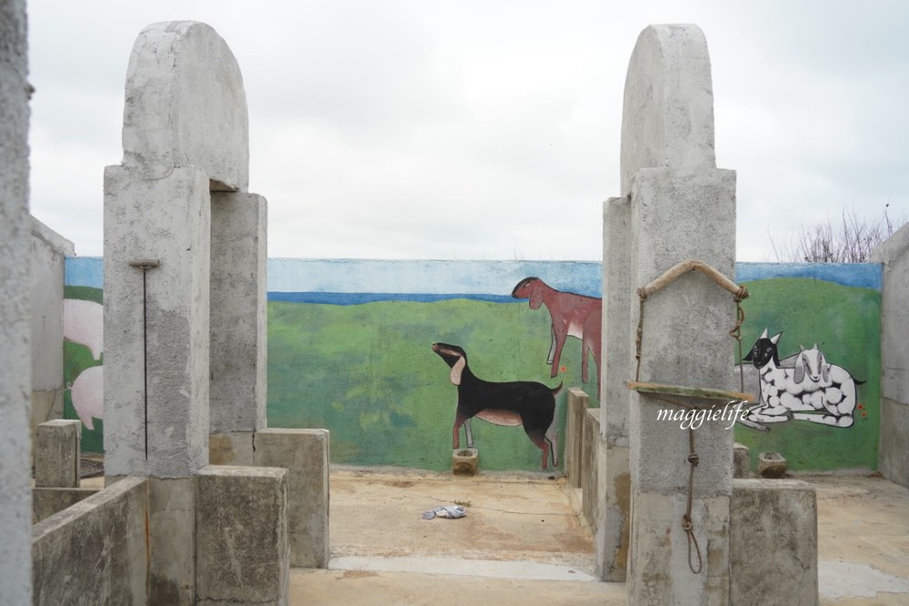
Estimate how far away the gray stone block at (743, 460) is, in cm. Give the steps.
Edges: (740, 443), (740, 478)
True span: about 29.2 cm
Span in pixels = 478 - 443 = 35 px
Focal length: about 700 px
Distance = focal length * true span / span in pixels = 700 * 29.2 / 35 = 584.0 cm
